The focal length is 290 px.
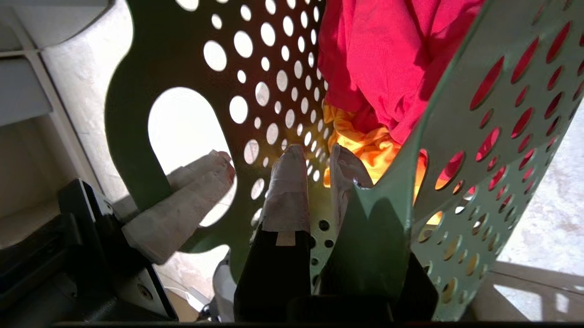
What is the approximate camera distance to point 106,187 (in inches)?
61.27
